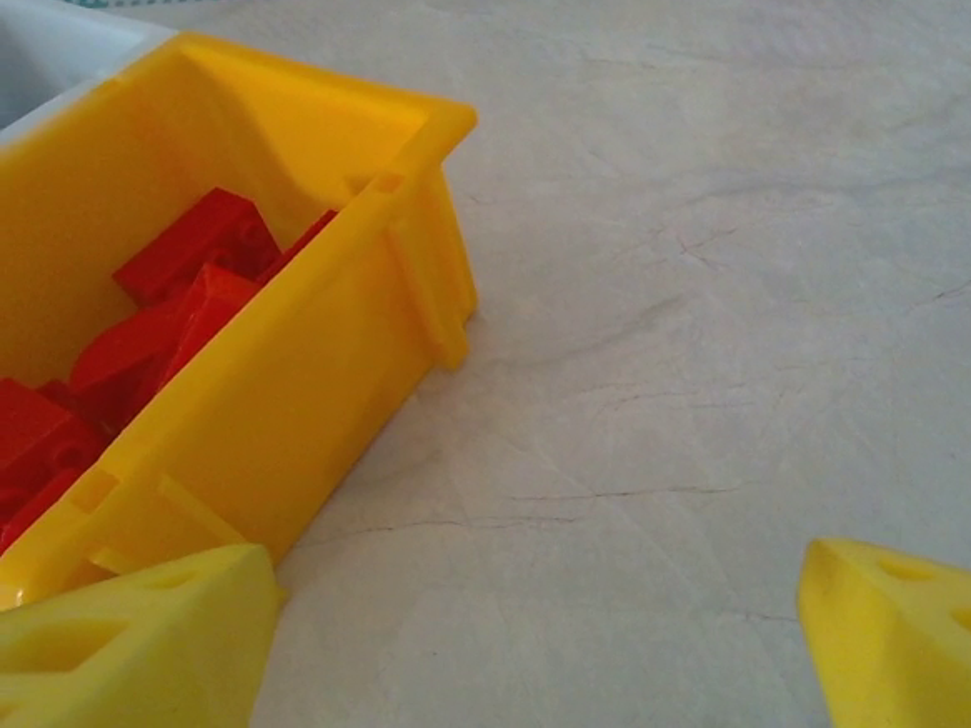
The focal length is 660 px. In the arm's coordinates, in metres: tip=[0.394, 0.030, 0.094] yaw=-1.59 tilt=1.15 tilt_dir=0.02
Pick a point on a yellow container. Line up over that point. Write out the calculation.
Yellow container: pixel (245, 443)
Going straight down, the gripper lands at: (568, 692)
Gap right in the image: about -0.066 m
Gap up in the image: about 0.040 m
Image right, in the arm's axes = (cos(yaw), sin(yaw)) = (cos(-1.59), sin(-1.59)) = (-0.019, -1.000)
Image up, in the arm's axes = (-sin(yaw), cos(yaw)) = (1.000, -0.019)
Move = gap right * image right + gap up * image up = -0.066 * (-0.019, -1.000) + 0.040 * (1.000, -0.019) = (0.041, 0.065) m
Goal = tip + move = (0.394, 0.030) + (0.041, 0.065) = (0.435, 0.095) m
Distance to move = sqrt(0.041^2 + 0.065^2) = 0.077 m
Lined up before the move (within 0.02 m)? 0.077 >= 0.02, so no
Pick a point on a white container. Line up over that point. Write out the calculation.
White container: pixel (60, 49)
Going straight down, the gripper lands at: (568, 692)
Gap right in the image: about -0.189 m
Gap up in the image: about 0.222 m
Image right, in the arm's axes = (cos(yaw), sin(yaw)) = (cos(-1.59), sin(-1.59)) = (-0.019, -1.000)
Image up, in the arm's axes = (-sin(yaw), cos(yaw)) = (1.000, -0.019)
Move = gap right * image right + gap up * image up = -0.189 * (-0.019, -1.000) + 0.222 * (1.000, -0.019) = (0.226, 0.185) m
Goal = tip + move = (0.394, 0.030) + (0.226, 0.185) = (0.620, 0.215) m
Distance to move = sqrt(0.226^2 + 0.185^2) = 0.292 m
Lined up before the move (within 0.02 m)? 0.292 >= 0.02, so no
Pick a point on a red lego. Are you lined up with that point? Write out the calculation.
Red lego: pixel (224, 232)
Going straight down, the gripper lands at: (568, 692)
Gap right in the image: about -0.110 m
Gap up in the image: about 0.136 m
Image right, in the arm's axes = (cos(yaw), sin(yaw)) = (cos(-1.59), sin(-1.59)) = (-0.019, -1.000)
Image up, in the arm's axes = (-sin(yaw), cos(yaw)) = (1.000, -0.019)
Move = gap right * image right + gap up * image up = -0.110 * (-0.019, -1.000) + 0.136 * (1.000, -0.019) = (0.138, 0.107) m
Goal = tip + move = (0.394, 0.030) + (0.138, 0.107) = (0.532, 0.137) m
Distance to move = sqrt(0.138^2 + 0.107^2) = 0.175 m
Lined up (within 0.02 m)? 0.175 >= 0.02, so no
